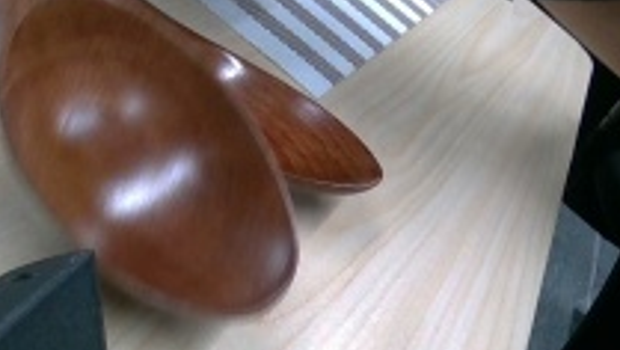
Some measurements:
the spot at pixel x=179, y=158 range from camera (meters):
0.12
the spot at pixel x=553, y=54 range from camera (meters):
0.41
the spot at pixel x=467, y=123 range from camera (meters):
0.27
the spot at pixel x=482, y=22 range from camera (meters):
0.37
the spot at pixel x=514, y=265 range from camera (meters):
0.21
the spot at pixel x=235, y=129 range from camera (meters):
0.13
